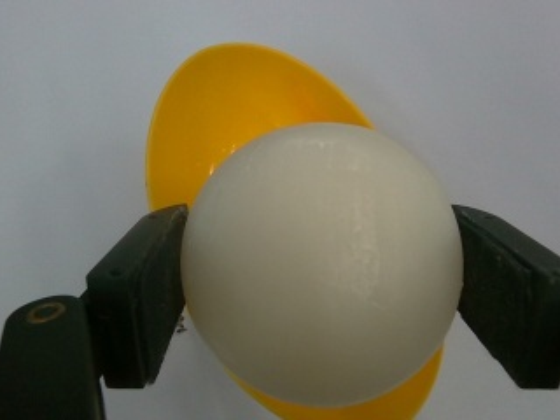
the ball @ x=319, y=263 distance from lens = 8 centimeters
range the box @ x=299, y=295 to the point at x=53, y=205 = no box visible
